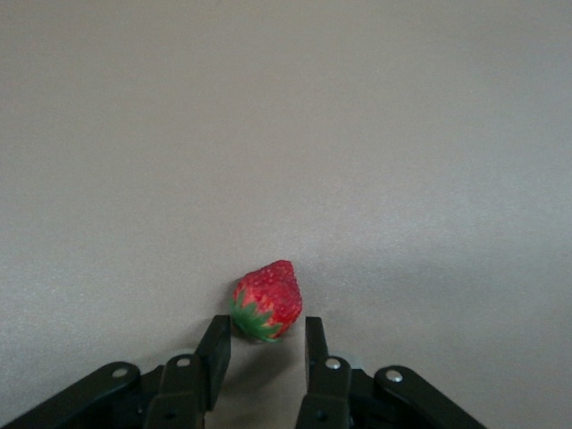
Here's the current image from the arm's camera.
Operator: Of the spot at (419, 408) and the spot at (428, 298), which lies nearer to the camera?
Robot: The spot at (419, 408)
Operator: How far does the spot at (180, 348) lie from the point of view of this shot (cm)?
Robot: 16 centimetres
Operator: From where this photo was taken, how far away is the spot at (407, 386) (cm)?
Robot: 10 centimetres
